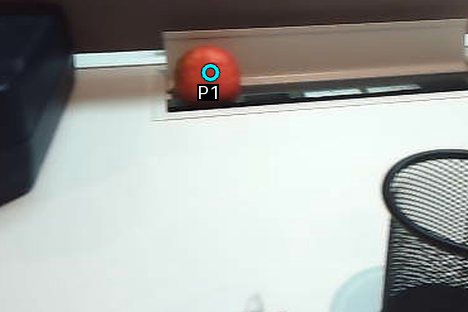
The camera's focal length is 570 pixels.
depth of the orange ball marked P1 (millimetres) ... 588
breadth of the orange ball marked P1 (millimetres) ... 68
